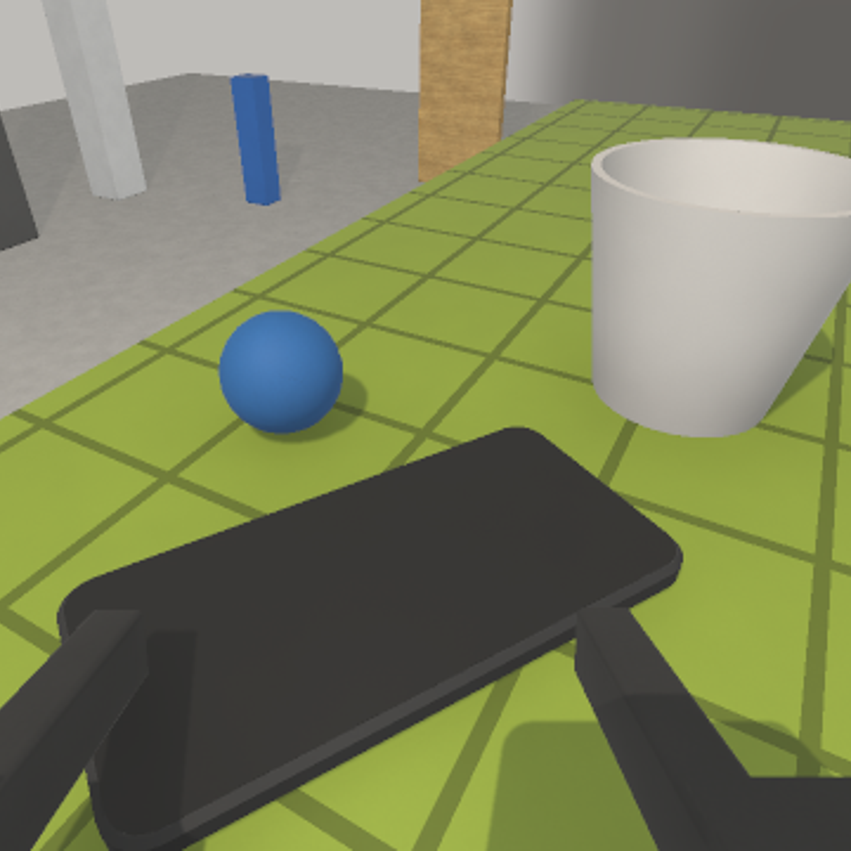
how far is the cup near (719, 275) off the gripper centerline, left or right?
right: 9.4 cm
What planar nudge makes the fingers point straight at the ball near (280, 372)?
left: 2.8 cm, up: 4.5 cm
the phone near (351, 625) or pixel (601, 173) closer to fingers
the phone near (351, 625)
Please report the left/right offset of pixel (180, 478) from the gripper.
left: 5.9 cm
In the camera on the hand, the cup near (719, 275) is how much up or down from the gripper center line?
up: 7.2 cm
What is the distance between the camera and the ball near (280, 372)?
19.9 cm
